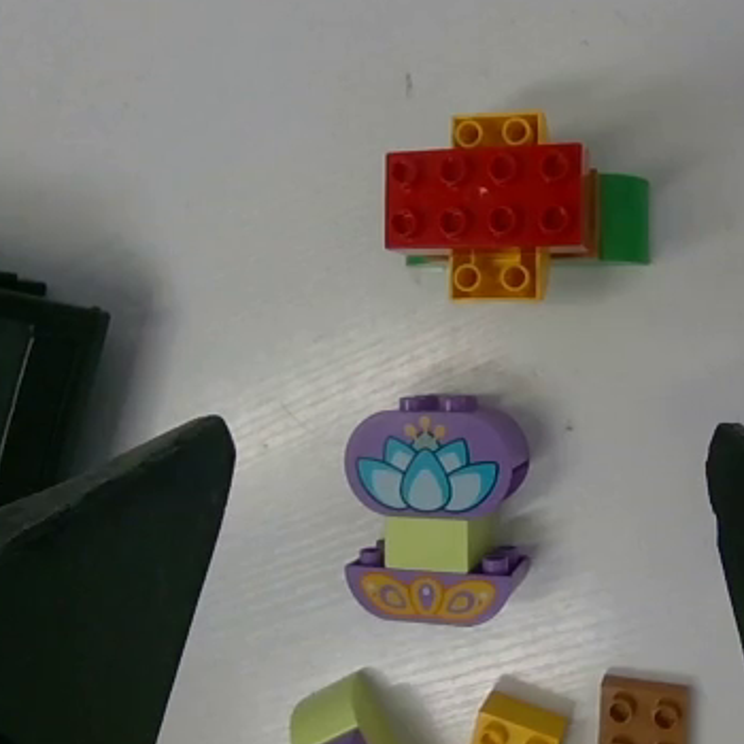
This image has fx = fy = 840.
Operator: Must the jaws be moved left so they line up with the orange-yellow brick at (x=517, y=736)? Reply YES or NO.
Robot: NO.
